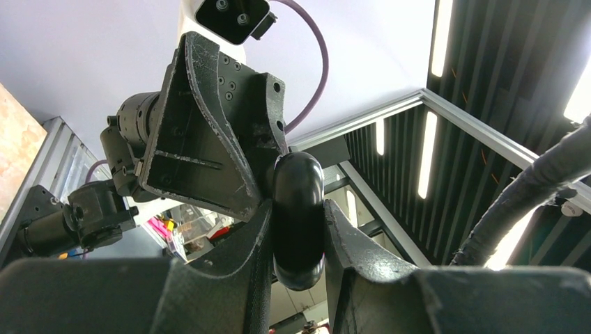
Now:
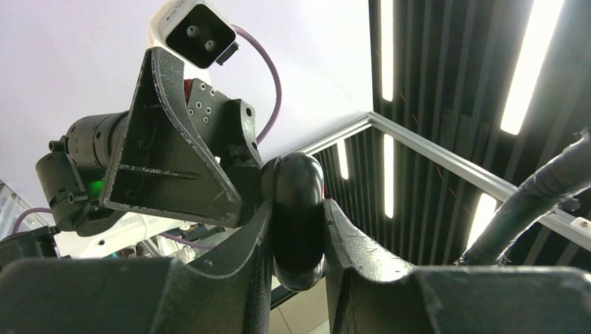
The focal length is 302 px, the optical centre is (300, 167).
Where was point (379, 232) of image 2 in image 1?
[409, 211]
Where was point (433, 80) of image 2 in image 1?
[492, 56]
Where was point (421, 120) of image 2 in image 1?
[471, 99]
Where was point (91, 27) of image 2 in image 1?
out of view
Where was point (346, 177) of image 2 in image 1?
[381, 153]
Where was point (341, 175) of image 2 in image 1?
[377, 152]
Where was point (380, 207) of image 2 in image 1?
[414, 186]
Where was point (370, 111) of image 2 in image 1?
[423, 88]
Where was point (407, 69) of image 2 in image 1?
[463, 42]
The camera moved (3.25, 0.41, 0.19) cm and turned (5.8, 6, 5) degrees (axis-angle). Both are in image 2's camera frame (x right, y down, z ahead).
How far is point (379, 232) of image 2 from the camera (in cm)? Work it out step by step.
In image 1: (409, 211)
Lens distortion: small
Corrected for the turn = (409, 211) rotated by (-5.8, -6, -5) degrees = (381, 233)
Disparity in x = 381 - 379 = 2 px, too small to triangulate
Estimated depth ≈ 419.3 cm
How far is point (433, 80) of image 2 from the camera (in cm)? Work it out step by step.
In image 1: (492, 56)
Lens distortion: small
Corrected for the turn = (492, 56) rotated by (-5.8, -6, -5) degrees = (437, 81)
Disparity in x = 437 - 433 = 4 px, too small to triangulate
Estimated depth ≈ 221.2 cm
